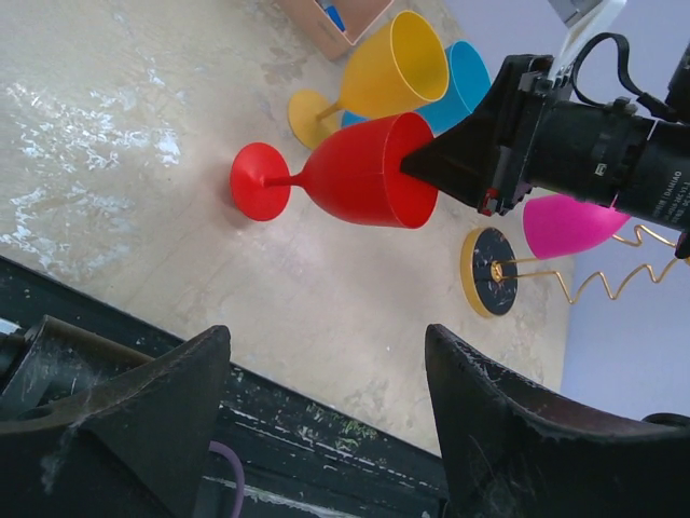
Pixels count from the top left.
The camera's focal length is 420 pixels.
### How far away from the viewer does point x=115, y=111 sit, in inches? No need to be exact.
Approximately 14in.

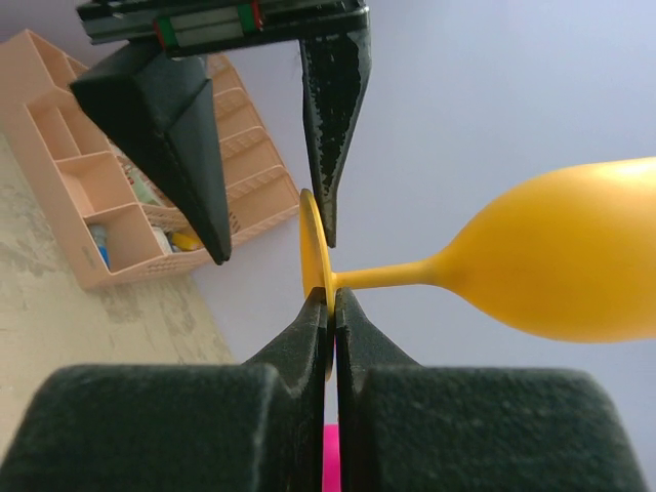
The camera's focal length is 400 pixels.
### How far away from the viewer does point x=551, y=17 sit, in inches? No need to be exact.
Approximately 30in.

